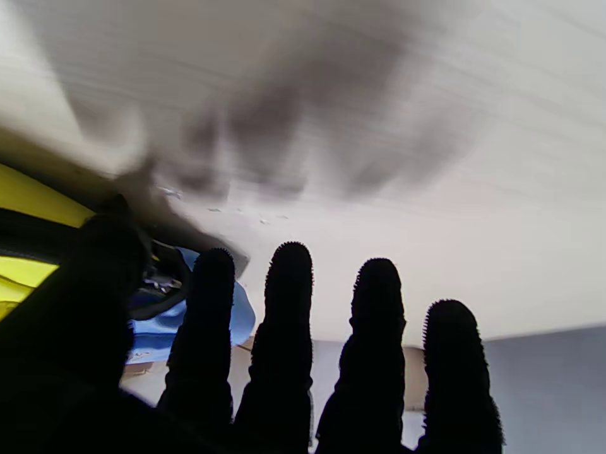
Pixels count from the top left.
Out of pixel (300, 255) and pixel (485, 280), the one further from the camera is pixel (485, 280).
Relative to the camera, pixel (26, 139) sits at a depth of 120 mm.
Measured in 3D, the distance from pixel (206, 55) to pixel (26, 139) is 82 mm.
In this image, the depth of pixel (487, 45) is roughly 90 mm.
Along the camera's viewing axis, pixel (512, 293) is 320 mm out.
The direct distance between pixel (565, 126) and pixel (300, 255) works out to 96 mm.
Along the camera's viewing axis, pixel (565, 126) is 117 mm out.
